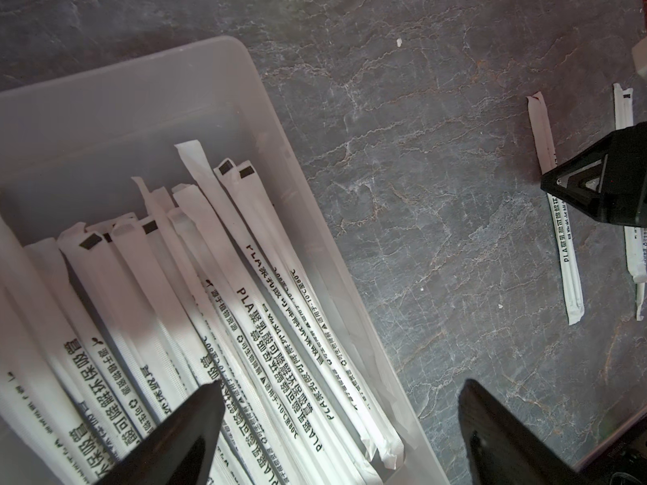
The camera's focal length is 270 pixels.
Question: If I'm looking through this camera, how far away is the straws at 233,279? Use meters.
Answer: 0.175 meters from the camera.

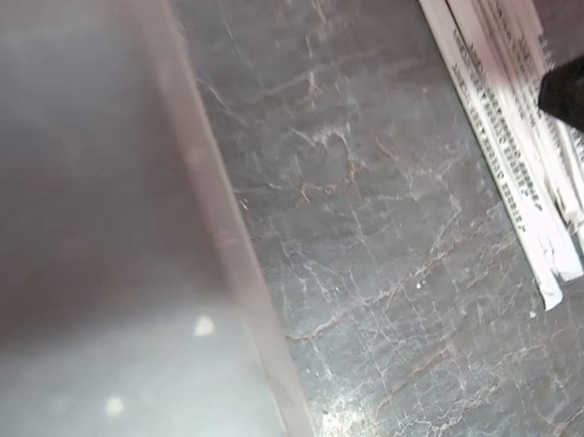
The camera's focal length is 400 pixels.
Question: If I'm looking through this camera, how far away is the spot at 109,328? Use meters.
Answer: 0.173 meters from the camera.

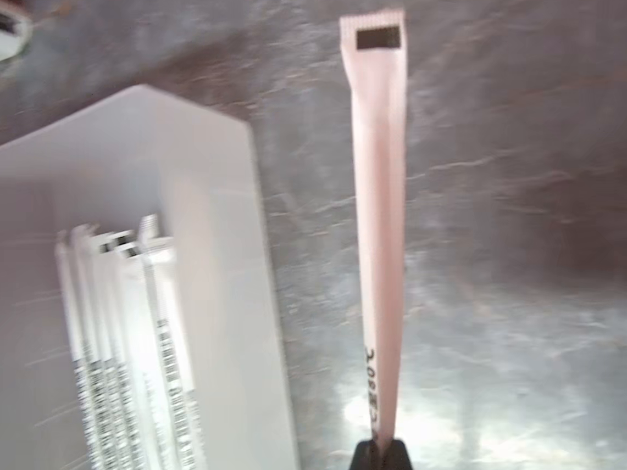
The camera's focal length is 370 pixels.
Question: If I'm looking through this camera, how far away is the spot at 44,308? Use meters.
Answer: 0.292 meters from the camera.

